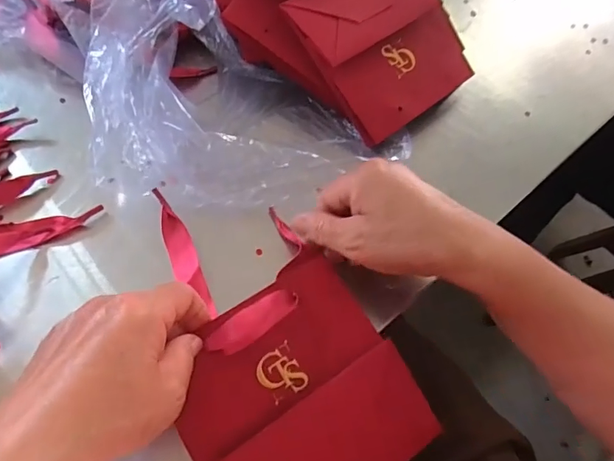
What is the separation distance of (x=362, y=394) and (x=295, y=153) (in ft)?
0.605

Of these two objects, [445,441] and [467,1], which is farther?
[467,1]

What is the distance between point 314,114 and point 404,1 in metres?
0.134

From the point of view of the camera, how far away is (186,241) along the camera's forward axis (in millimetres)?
342

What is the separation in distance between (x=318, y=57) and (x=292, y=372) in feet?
0.805

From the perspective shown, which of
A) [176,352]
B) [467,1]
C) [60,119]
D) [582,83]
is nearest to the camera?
[176,352]

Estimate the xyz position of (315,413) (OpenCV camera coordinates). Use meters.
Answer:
(0.006, 0.115, 0.291)

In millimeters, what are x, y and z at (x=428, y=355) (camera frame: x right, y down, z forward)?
(124, 127, 467)

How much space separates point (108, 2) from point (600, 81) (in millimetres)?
478

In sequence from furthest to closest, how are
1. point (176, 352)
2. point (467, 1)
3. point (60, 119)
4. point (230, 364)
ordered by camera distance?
1. point (467, 1)
2. point (60, 119)
3. point (230, 364)
4. point (176, 352)

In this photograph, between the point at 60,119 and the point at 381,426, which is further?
the point at 60,119

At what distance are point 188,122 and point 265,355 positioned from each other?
0.590 feet

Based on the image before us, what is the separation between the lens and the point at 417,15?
411 millimetres

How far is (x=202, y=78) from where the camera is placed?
419 mm

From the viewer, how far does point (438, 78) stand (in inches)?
16.05

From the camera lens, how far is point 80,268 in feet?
1.064

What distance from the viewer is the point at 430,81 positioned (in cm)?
40.3

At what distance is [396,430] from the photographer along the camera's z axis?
289mm

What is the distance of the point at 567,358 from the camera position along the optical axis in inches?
10.76

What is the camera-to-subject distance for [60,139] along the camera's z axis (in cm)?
38.3

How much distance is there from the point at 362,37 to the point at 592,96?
25.3cm

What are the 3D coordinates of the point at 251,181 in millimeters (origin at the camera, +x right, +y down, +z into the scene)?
(-44, -39, 355)
